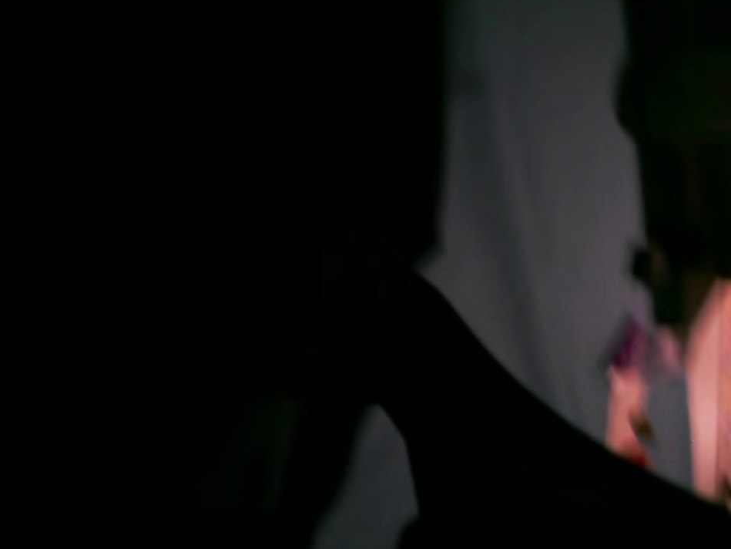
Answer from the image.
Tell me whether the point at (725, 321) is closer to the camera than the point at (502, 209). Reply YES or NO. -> NO
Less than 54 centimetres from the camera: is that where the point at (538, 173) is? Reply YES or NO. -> YES
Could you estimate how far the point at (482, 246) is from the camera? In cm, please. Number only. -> 24.8
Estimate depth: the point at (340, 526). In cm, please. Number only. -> 22.0
